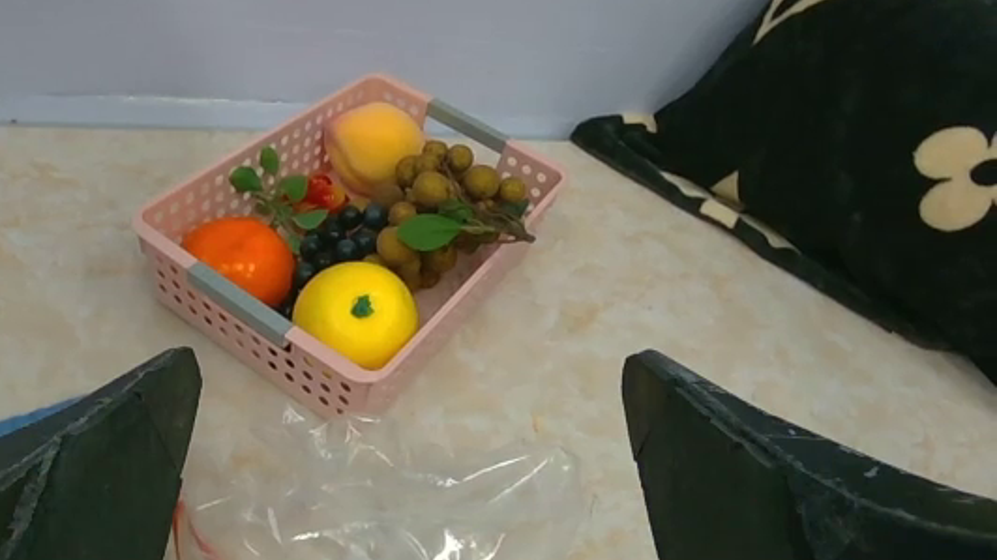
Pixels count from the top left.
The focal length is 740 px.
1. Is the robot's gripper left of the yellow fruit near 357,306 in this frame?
No.
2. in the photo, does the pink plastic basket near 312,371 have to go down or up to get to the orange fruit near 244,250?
Up.
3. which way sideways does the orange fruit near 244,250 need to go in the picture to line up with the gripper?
Right.
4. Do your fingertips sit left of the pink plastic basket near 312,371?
No.
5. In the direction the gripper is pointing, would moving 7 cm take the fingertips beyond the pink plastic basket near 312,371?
No.
